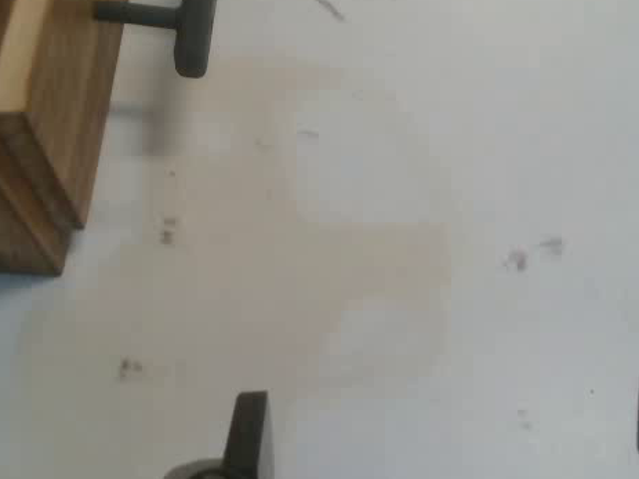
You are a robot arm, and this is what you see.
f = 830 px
distance camera to the handle at (192,3) (cm):
39.7
the spot at pixel (21,431) distance from viewpoint (cm):
37.7
the spot at pixel (7,245) distance to camera (cm):
37.6
lens-to-spot at pixel (251,360) distance (cm):
39.6
depth to the spot at pixel (166,133) (cm):
44.8
the spot at pixel (407,262) depth (cm):
42.2
the spot at pixel (105,57) z-depth (cm):
43.2
